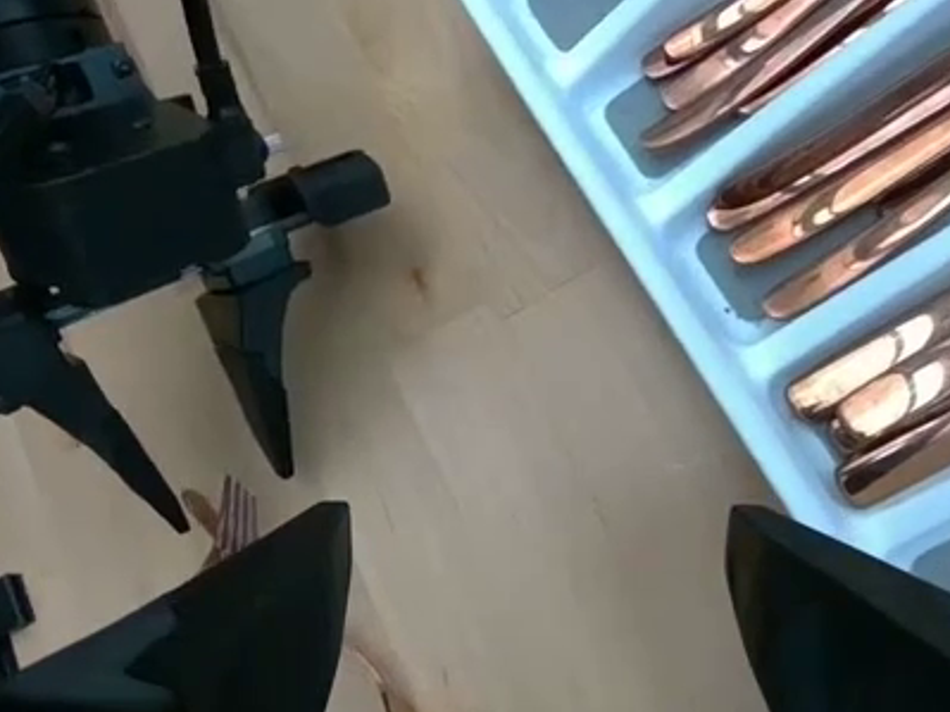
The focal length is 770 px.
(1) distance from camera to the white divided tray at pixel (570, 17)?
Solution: 27.4 cm.
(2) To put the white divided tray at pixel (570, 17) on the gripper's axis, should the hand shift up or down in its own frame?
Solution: Up.
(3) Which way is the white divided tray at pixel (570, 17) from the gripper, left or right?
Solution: Right.
